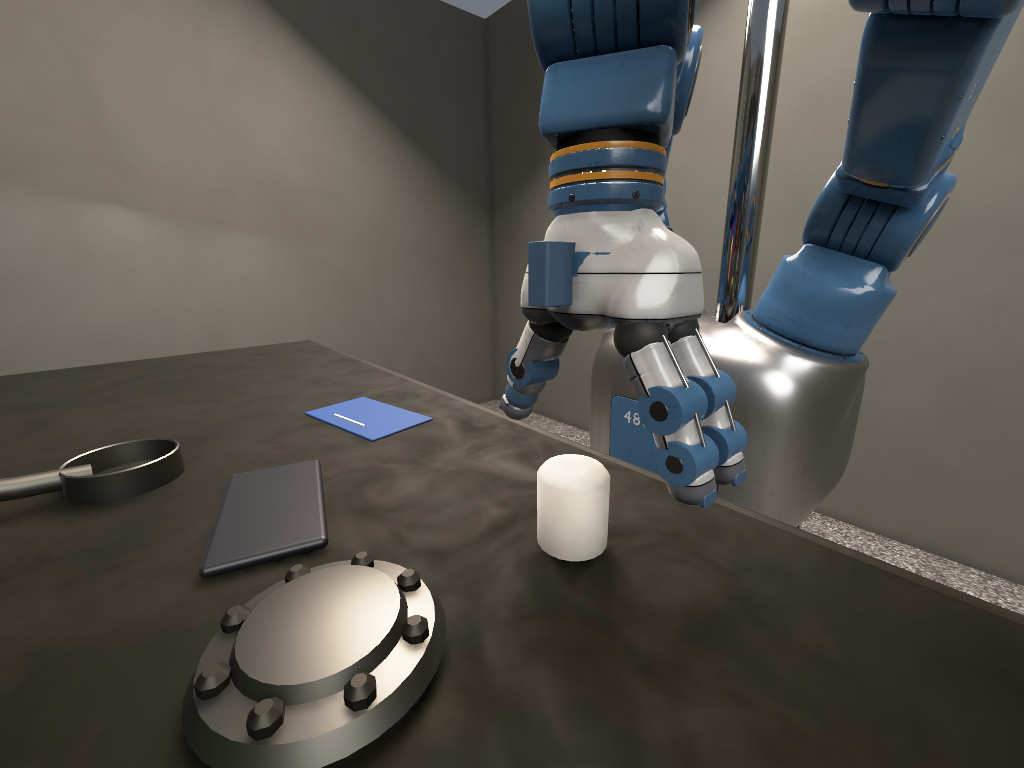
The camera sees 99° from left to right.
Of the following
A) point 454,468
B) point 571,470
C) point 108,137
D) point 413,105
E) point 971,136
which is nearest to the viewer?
point 571,470

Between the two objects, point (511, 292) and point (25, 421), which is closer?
point (25, 421)

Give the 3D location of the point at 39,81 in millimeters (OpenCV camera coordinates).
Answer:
(-1774, -1136, 1639)

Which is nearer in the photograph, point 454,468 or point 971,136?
point 454,468

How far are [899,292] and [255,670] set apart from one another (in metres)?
1.984

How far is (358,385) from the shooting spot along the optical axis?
642mm

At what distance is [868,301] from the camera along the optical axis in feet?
1.701

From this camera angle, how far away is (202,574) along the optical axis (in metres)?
0.244

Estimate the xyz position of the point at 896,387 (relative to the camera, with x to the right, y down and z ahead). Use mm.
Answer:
(1357, 12, 1540)

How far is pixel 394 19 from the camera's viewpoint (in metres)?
2.397

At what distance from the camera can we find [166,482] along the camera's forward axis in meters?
0.356

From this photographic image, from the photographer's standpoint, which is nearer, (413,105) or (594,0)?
(594,0)

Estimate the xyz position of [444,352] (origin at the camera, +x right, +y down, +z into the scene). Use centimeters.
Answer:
(-46.7, -21.8, 301.8)

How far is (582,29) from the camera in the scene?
19.7 cm

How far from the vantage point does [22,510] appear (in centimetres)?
32.1

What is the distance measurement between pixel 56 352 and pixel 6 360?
0.143 m

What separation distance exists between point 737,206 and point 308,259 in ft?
7.383

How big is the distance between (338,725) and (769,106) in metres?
0.824

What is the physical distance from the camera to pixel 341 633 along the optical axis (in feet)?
0.587

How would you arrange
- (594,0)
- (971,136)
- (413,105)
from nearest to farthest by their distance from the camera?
(594,0) < (971,136) < (413,105)

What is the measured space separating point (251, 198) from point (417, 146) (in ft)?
3.281

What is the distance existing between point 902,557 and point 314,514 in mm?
2017

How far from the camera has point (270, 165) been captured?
2159 mm
